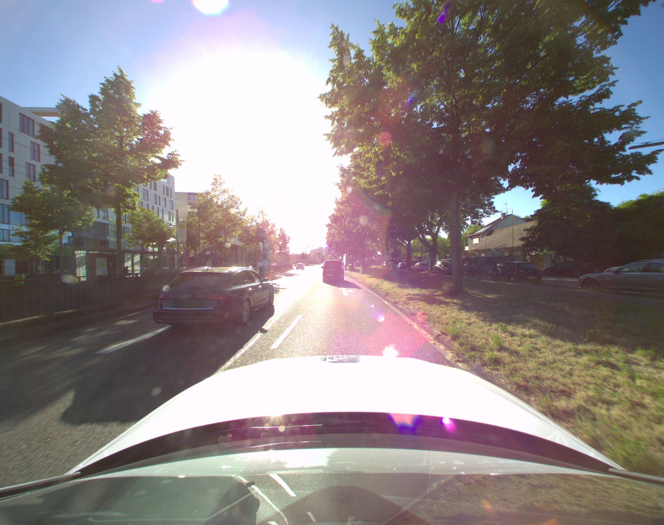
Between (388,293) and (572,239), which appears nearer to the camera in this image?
(388,293)

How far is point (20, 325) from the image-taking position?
544 centimetres

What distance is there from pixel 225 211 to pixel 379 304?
13738mm

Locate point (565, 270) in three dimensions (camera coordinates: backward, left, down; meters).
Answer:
(-22.36, -20.62, 0.81)

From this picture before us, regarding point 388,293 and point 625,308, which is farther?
point 388,293

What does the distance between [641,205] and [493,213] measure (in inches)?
439

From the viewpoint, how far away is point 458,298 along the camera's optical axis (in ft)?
29.8

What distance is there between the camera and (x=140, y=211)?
10199mm

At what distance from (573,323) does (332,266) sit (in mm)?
15171

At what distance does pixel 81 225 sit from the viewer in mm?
18252

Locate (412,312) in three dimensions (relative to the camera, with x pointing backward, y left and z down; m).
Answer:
(-7.15, -2.18, 1.45)

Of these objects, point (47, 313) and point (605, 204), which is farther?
point (605, 204)

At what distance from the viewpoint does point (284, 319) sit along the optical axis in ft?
23.2

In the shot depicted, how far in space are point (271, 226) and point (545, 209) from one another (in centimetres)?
2938

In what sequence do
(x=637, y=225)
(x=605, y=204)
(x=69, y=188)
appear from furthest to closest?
(x=605, y=204) > (x=637, y=225) > (x=69, y=188)

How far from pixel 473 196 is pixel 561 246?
712 inches

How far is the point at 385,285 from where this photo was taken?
15.1 m

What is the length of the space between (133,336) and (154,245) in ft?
93.0

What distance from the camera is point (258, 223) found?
2704 centimetres

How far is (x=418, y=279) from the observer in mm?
18107

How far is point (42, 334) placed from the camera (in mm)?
5249

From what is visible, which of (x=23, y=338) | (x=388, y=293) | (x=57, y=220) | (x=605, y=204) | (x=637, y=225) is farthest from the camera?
(x=605, y=204)

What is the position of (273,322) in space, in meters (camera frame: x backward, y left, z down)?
(-6.60, 1.67, 1.62)
